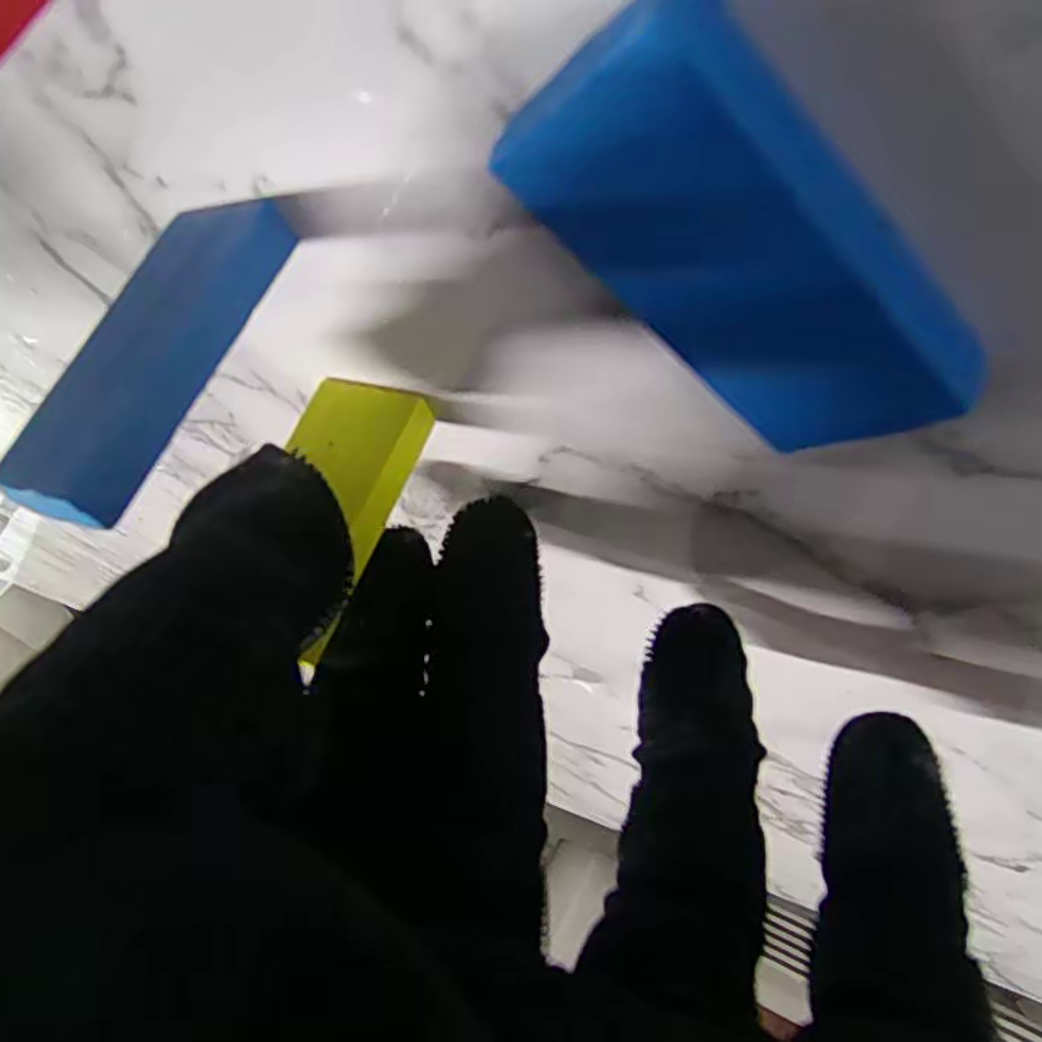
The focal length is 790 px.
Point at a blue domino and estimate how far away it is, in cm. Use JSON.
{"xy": [666, 157], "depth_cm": 6.0}
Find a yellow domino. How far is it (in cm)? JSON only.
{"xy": [363, 429], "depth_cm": 12.3}
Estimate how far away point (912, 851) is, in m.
0.120
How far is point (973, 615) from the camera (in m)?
0.109
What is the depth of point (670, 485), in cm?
11.3
